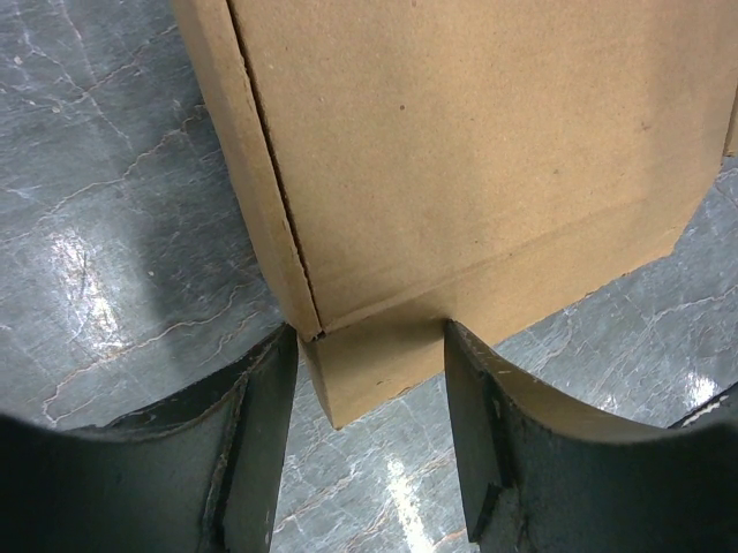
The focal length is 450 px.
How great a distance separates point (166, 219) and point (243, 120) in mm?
67

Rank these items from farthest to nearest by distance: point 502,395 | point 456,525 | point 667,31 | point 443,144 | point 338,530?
point 456,525 → point 338,530 → point 667,31 → point 443,144 → point 502,395

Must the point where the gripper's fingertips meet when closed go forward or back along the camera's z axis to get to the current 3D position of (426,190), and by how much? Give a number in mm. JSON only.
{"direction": "back", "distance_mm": 30}

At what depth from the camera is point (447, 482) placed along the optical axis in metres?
0.209

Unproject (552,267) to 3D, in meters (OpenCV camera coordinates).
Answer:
(0.062, -0.003, 0.158)

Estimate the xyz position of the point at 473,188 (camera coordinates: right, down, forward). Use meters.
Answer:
(0.027, -0.025, 0.126)

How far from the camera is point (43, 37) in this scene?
0.420 feet

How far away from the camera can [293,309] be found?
116 millimetres

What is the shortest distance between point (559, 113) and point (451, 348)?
75 millimetres

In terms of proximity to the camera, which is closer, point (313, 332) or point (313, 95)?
point (313, 95)

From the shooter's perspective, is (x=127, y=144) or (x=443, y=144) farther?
(x=127, y=144)

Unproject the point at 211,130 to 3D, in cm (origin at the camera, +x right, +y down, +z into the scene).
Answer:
(-5.4, -4.8, 14.8)

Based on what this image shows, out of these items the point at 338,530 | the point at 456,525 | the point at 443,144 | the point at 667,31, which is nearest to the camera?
the point at 443,144

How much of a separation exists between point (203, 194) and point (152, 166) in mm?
17

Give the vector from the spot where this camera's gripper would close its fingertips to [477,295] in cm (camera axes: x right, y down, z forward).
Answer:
(3.5, -1.4, -0.2)

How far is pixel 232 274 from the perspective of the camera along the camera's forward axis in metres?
0.158

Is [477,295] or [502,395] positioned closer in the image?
[502,395]

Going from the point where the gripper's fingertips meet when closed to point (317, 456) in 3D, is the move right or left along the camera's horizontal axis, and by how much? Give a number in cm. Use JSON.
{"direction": "left", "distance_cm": 2.1}

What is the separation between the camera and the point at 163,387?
0.154m

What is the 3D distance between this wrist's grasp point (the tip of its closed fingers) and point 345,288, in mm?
34

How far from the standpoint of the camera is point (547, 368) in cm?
22.3

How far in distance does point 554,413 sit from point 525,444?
0.011 metres

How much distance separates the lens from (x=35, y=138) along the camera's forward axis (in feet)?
0.428

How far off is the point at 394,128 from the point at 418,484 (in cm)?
15.9

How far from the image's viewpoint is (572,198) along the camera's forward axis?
0.477 feet

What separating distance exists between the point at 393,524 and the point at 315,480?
0.153 ft

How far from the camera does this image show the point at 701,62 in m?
0.149
